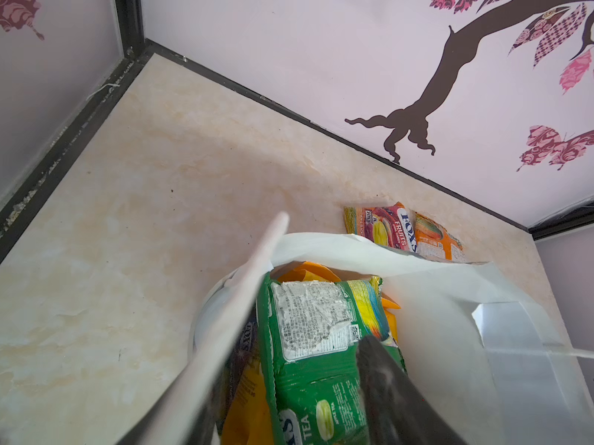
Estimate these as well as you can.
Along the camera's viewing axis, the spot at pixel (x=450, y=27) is 421 mm out.
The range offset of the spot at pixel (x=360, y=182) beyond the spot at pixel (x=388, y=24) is 134 mm.
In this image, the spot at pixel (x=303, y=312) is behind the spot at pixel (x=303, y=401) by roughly 29 mm.
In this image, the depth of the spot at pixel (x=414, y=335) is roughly 267 mm.
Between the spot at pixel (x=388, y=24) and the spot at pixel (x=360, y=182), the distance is 272 mm.
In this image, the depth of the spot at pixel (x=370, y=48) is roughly 458 mm.
